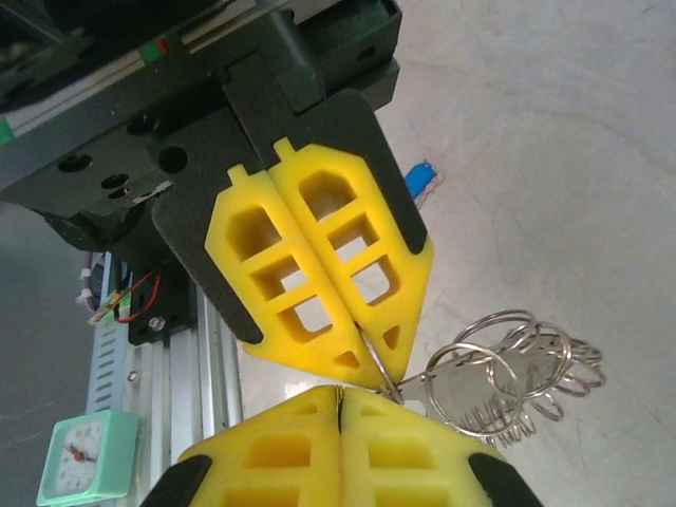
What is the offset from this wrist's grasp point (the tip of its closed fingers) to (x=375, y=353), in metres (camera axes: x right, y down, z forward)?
(0.009, -0.012, 0.007)

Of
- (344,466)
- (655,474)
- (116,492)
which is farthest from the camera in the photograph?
(116,492)

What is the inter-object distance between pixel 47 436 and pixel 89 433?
0.295 feet

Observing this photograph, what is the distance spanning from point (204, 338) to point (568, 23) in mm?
456

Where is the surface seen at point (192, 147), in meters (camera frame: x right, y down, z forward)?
(-0.030, -0.023, 0.087)

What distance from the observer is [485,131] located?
0.371m

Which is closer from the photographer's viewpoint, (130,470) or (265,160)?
(265,160)

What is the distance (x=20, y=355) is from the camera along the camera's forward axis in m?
0.436

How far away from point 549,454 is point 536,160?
8.73 inches

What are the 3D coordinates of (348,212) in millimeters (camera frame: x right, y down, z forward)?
(3, -9, 91)

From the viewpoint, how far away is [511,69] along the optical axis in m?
0.397

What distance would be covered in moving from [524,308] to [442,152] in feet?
0.533

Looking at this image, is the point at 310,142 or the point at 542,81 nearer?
the point at 310,142

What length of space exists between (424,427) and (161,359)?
0.349 m

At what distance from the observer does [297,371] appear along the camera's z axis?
319 millimetres

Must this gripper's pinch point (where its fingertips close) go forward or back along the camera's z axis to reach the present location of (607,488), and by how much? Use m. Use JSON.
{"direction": "forward", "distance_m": 0.129}

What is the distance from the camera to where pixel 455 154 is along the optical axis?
1.213 ft

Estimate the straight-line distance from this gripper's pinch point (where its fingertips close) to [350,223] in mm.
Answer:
42

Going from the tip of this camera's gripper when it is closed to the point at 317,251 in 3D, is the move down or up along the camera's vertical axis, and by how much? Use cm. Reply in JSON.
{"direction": "up", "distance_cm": 3.6}

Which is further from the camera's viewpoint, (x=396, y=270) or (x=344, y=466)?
(x=396, y=270)

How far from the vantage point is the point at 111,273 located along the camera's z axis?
1.497 ft

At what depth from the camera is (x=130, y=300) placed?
407 millimetres

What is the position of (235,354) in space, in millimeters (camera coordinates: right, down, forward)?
(-82, 83, 347)

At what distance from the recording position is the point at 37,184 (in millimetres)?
86

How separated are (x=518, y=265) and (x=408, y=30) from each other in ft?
1.089

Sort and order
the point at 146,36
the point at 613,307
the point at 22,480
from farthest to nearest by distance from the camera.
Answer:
the point at 22,480 > the point at 613,307 > the point at 146,36

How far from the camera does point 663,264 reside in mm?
267
